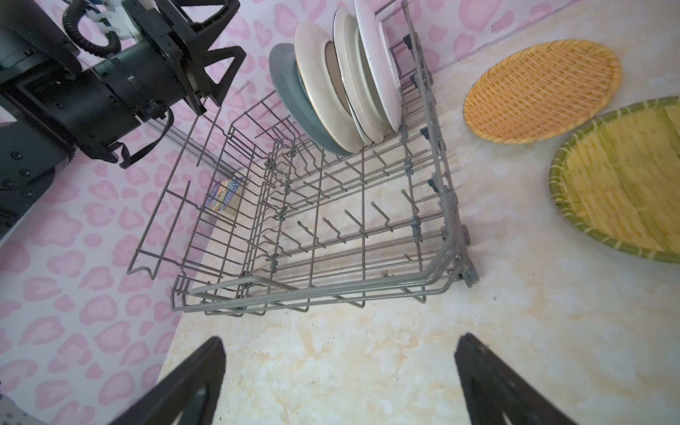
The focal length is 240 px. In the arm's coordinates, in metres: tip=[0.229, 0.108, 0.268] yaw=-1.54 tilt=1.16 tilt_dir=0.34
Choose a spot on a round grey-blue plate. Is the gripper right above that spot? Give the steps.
Round grey-blue plate: pixel (290, 92)
Where the gripper would land: (467, 371)
Offset right in the image: about -0.111 m
Offset up in the image: about 0.337 m
Image right, in the arm's axes = (cos(yaw), sin(yaw)) = (cos(-1.54), sin(-1.54)) = (0.031, -1.000)
Image up, in the arm's axes = (-sin(yaw), cos(yaw)) = (1.000, 0.031)
Move = offset right * image right + offset up * image up = -0.111 * (0.031, -1.000) + 0.337 * (1.000, 0.031) = (0.334, 0.121) m
New position = tip + move = (0.229, 0.108) + (0.334, 0.121) = (0.563, 0.229) m
Distance to move = sqrt(0.334^2 + 0.121^2) = 0.355 m
Lined up (within 0.02 m)? 0.355 >= 0.02, so no
